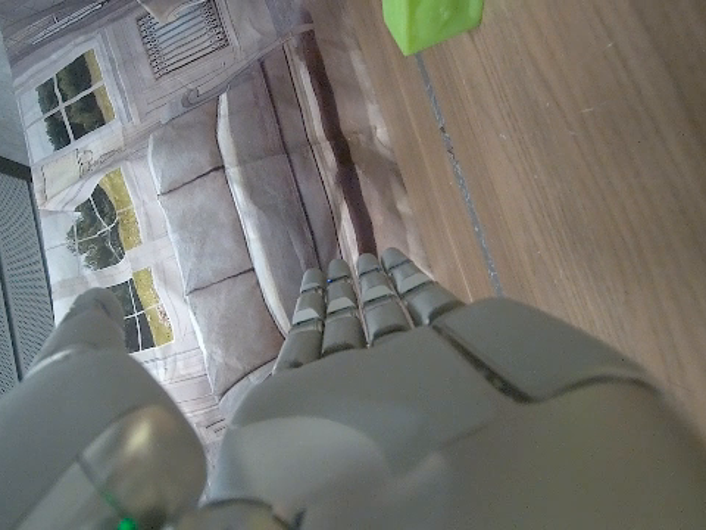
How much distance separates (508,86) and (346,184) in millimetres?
399

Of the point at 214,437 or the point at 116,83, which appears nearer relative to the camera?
the point at 214,437

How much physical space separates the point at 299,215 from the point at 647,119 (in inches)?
19.74

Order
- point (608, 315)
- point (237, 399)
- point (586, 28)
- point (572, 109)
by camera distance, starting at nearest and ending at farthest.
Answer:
point (586, 28)
point (572, 109)
point (608, 315)
point (237, 399)

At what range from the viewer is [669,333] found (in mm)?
177

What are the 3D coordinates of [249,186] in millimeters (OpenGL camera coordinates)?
(-196, 135, -591)

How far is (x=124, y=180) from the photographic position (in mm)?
598

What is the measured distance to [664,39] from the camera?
142mm

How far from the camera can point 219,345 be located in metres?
0.577

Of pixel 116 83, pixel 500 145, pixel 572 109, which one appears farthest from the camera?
pixel 116 83

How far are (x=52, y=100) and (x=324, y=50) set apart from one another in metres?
0.663

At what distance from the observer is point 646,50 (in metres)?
0.149

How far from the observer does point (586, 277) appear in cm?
22.2

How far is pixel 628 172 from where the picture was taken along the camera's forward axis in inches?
6.80

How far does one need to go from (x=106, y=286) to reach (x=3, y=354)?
2.971 feet

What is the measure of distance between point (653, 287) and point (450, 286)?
0.353 meters

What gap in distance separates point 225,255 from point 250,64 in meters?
0.358

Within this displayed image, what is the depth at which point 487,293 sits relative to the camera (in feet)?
1.281

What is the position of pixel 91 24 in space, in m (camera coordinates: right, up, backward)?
(-0.615, 0.521, -0.699)

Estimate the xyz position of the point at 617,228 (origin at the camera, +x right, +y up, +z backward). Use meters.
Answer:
(0.131, 0.016, -0.189)

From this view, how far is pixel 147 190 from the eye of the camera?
0.594 metres

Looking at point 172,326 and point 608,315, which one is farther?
point 172,326

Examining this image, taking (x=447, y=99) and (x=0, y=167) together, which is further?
(x=0, y=167)
